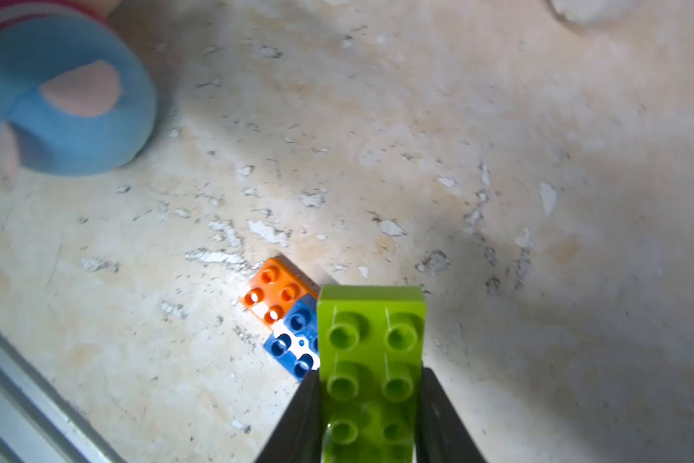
Horizontal alignment with the blue brick at column 293, row 341 requires moving which way, left or right?
Answer:
Left
How far from the camera would you say the blue brick at column 293, row 341 is?
Answer:
14.7 centimeters
